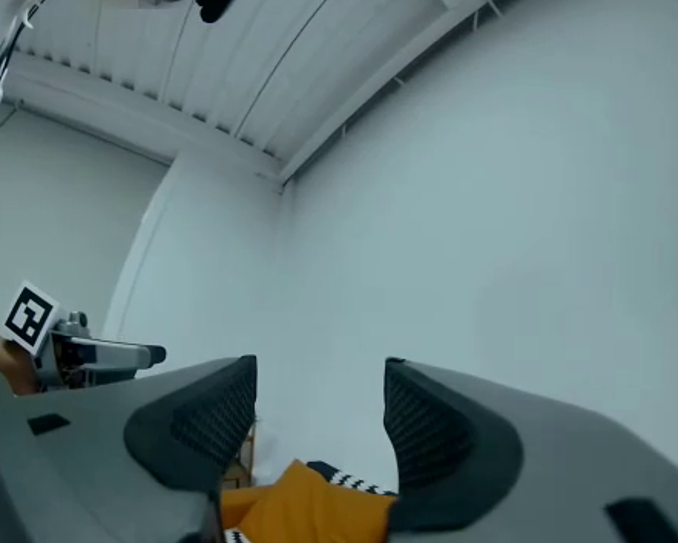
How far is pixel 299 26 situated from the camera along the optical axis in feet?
3.216

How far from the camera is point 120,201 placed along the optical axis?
1.273m

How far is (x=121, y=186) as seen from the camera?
129.1cm

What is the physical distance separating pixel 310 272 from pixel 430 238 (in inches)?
31.54

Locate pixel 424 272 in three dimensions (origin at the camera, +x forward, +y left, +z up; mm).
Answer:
(874, -328, -7)

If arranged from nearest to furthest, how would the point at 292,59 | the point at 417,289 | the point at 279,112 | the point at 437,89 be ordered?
the point at 417,289 < the point at 437,89 < the point at 292,59 < the point at 279,112

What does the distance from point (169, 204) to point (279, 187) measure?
3.477ft

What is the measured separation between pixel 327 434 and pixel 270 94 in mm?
2233

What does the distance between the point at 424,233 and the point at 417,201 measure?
16.9 centimetres

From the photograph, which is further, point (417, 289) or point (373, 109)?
point (373, 109)

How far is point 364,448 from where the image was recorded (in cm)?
81.5

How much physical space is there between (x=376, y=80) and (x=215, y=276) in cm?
175.0

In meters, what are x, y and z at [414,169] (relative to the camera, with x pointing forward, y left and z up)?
(1.037, -0.379, 0.488)

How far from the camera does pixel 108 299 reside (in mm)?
1116

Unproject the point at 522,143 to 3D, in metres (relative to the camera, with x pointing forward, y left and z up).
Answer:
(0.644, -0.677, 0.436)

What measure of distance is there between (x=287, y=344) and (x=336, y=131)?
5.498 ft

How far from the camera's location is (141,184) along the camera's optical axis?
4.623 feet

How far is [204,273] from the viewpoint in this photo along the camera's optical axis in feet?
4.827

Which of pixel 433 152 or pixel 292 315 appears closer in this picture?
pixel 433 152

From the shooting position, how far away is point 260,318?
1.671 metres

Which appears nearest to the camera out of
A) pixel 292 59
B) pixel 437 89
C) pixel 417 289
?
pixel 417 289

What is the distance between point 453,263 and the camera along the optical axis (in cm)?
79.0

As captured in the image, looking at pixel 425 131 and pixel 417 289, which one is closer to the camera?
pixel 417 289
